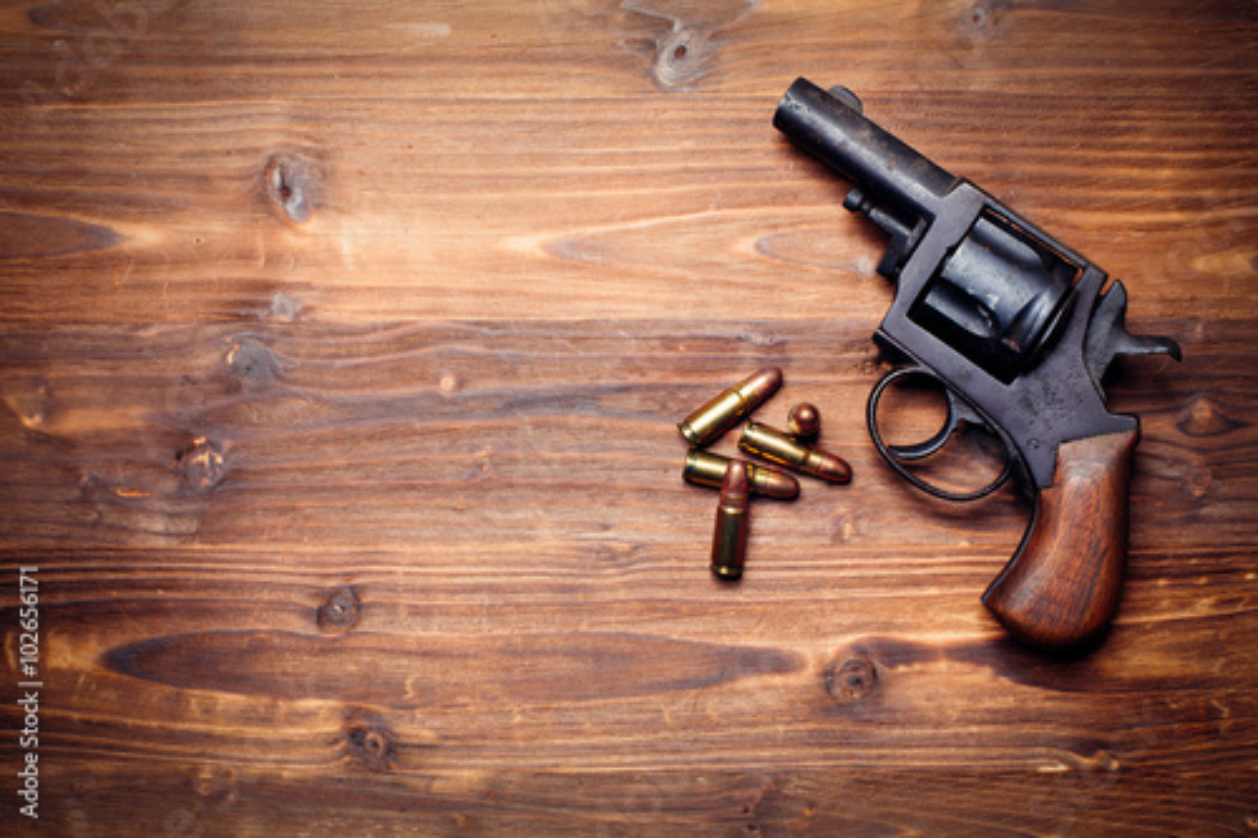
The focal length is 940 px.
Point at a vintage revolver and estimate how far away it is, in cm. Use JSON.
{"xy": [1000, 361], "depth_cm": 20.5}
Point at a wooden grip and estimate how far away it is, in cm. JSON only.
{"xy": [1070, 549], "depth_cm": 20.4}
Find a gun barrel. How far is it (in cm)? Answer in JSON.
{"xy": [859, 149], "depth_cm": 21.3}
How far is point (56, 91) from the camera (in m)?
0.238
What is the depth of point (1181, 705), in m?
0.226
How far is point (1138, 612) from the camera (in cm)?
22.7
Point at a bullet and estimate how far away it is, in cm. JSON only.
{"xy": [730, 524], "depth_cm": 22.0}
